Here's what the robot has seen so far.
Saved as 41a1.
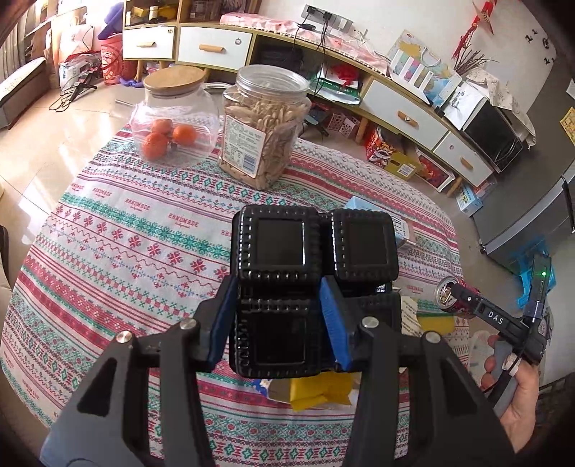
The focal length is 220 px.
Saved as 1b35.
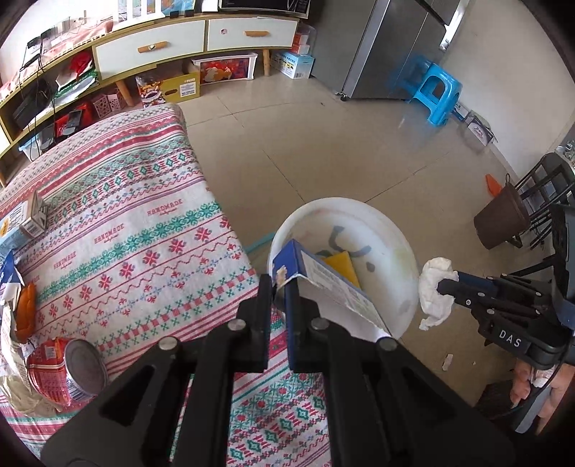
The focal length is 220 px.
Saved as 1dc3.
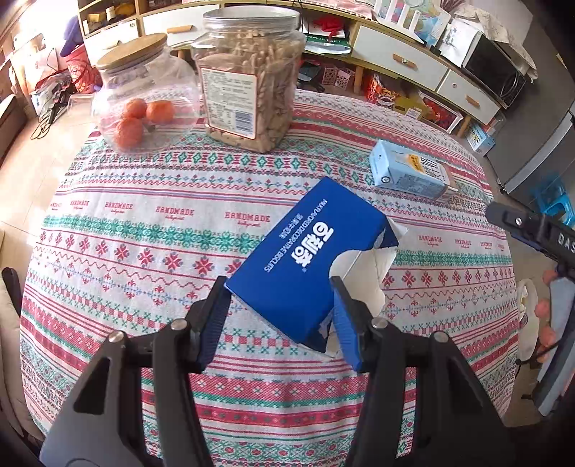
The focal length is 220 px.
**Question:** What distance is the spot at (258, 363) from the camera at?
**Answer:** Looks like 14.6 cm.

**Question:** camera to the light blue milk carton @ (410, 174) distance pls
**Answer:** It's roughly 20.9 cm from the lens.

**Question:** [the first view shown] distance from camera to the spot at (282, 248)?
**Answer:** It's roughly 12.0 cm from the lens.

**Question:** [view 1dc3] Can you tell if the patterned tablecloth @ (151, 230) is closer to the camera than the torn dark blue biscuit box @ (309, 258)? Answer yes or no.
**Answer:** no

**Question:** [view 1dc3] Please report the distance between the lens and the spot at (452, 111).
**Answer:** Somewhere near 82.5 cm.

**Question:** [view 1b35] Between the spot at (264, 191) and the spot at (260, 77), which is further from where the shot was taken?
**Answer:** The more distant is the spot at (260, 77).

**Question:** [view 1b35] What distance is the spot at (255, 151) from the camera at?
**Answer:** Looks like 72.9 cm.

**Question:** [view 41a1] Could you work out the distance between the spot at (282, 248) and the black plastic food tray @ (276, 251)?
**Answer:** Just about 0.4 cm.

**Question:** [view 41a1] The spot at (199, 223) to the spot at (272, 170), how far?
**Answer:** Approximately 12.2 cm.

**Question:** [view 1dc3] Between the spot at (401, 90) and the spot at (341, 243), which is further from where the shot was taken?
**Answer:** The spot at (401, 90), by depth.

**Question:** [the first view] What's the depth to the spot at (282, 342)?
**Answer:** Estimated at 10.3 cm.

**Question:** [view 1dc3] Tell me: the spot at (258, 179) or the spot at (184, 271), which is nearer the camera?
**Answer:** Looks like the spot at (184, 271).

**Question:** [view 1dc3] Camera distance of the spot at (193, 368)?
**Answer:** 6.1 cm from the camera.

